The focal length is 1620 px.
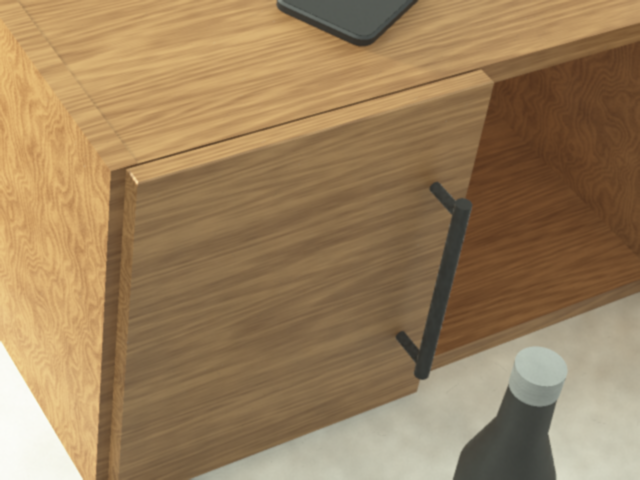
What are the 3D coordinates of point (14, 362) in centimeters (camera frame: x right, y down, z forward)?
(-22.0, 8.8, 116.5)

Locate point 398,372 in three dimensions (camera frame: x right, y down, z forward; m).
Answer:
(0.056, 0.095, 1.161)

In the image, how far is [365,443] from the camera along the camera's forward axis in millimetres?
1154

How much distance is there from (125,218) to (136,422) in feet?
0.563

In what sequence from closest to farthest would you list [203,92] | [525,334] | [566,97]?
[203,92]
[525,334]
[566,97]

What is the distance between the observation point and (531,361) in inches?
35.86

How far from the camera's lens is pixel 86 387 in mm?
1036

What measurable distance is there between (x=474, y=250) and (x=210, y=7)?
370mm

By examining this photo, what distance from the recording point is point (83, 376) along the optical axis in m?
1.035

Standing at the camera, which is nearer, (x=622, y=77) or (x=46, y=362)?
(x=46, y=362)

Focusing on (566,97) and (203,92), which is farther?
(566,97)

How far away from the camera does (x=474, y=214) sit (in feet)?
4.347

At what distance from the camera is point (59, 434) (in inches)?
44.00

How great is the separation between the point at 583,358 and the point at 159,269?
0.426m

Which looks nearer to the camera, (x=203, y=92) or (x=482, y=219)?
(x=203, y=92)

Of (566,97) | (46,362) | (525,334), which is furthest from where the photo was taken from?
(566,97)

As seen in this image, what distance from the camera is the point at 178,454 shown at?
108.1 centimetres

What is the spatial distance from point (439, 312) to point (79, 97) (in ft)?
0.942

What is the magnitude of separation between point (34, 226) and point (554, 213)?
1.583 ft

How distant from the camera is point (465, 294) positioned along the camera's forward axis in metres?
1.255

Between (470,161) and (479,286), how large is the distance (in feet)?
0.795

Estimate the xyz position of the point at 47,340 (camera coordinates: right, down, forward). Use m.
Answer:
(-0.182, 0.067, 1.081)

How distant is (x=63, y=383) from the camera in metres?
1.077
